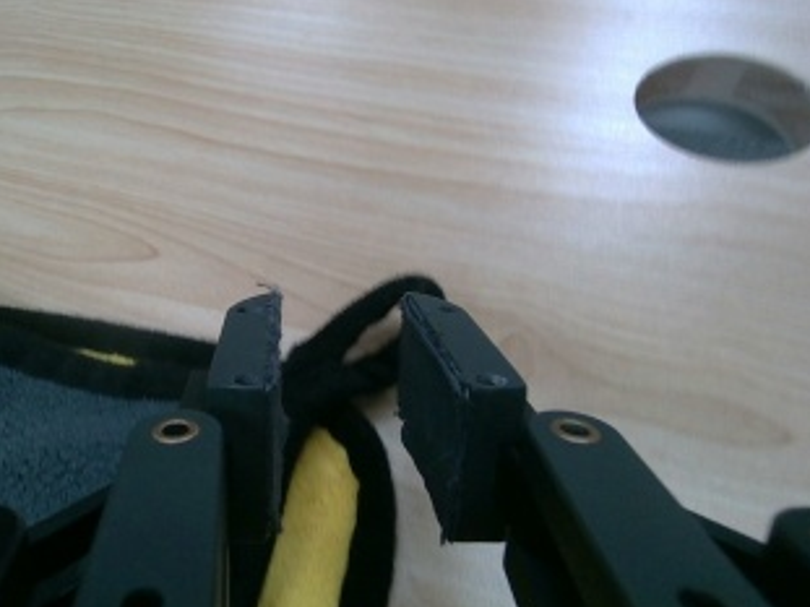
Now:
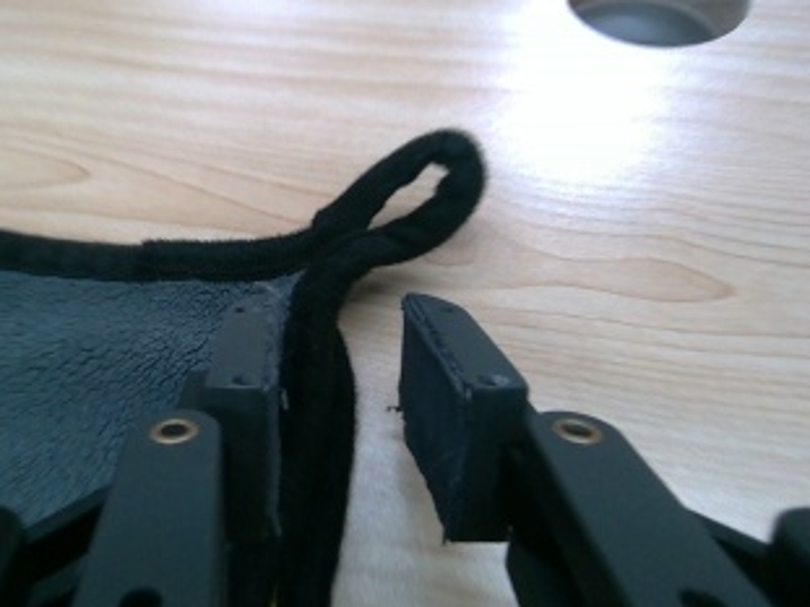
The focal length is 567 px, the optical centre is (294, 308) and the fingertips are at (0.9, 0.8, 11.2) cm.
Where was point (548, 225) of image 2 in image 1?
[604, 348]
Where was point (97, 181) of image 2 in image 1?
[165, 261]
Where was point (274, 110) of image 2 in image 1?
[338, 201]
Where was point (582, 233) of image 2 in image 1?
[638, 359]
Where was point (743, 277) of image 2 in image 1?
[805, 425]
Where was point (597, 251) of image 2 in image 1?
[653, 381]
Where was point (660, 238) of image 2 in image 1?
[719, 373]
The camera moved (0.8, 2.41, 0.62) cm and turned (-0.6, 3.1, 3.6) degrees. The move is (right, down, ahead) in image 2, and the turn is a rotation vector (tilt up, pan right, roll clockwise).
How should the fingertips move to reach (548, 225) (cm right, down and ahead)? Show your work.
Same point in image 1: (604, 348)
Lens distortion: small
Corrected for the turn = (604, 348) rotated by (0.6, -3.1, -3.6) degrees = (567, 323)
Disparity in y = 323 - 225 = 98 px
Pixels from centre = 323 - 308 = 15 px
Depth = (focal length * move down - pixels from centre * move ahead) / disparity = (567 * 2.41 - 15 * 0.62) / 98 = (1366.47 - 9.3) / 98 = 1357.17 / 98 = 13.8 cm
Right of the camera = (x - centre x) * depth / focal length = (548 - 294) * 13.8 / 567 = 6.2 cm
Down from the camera = (y - centre y) * depth / focal length = (225 - 308) * 13.8 / 567 = -2.0 cm
Offset = (right, down, depth) - fingertips = (6.2, -2.0, 13.8) - (0.9, 0.8, 11.2) = (5.3, -2.8, 2.6) cm
If I closed now, would that point be between the fingertips? no
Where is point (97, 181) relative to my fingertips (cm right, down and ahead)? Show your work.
Same point in image 1: (165, 261)
Lens distortion: small
Corrected for the turn = (165, 261) rotated by (0.6, -3.1, -3.6) degrees = (129, 264)
Disparity in y = 264 - 181 = 83 px
Pixels from centre = 264 - 308 = -44 px
Depth = (focal length * move down - pixels from centre * move ahead) / disparity = (567 * 2.41 - (-44) * 0.62) / 83 = (1366.47 - (-27.28)) / 83 = 1393.75 / 83 = 16.8 cm
Right of the camera = (x - centre x) * depth / focal length = (97 - 294) * 16.8 / 567 = -5.8 cm
Down from the camera = (y - centre y) * depth / focal length = (181 - 308) * 16.8 / 567 = -3.8 cm
Offset = (right, down, depth) - fingertips = (-5.8, -3.8, 16.8) - (0.9, 0.8, 11.2) = (-6.7, -4.6, 5.6) cm
If I closed now, would that point be between the fingertips? no
